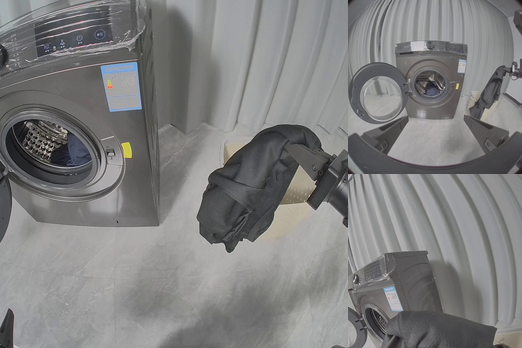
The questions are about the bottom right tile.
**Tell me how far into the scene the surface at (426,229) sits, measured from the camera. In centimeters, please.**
85.1 cm from the camera.

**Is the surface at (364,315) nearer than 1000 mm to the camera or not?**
yep

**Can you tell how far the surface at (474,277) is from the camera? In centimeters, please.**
Approximately 82.0 cm.

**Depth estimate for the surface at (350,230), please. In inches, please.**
Depth: 45.0 in.

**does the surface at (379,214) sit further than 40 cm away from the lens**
yep

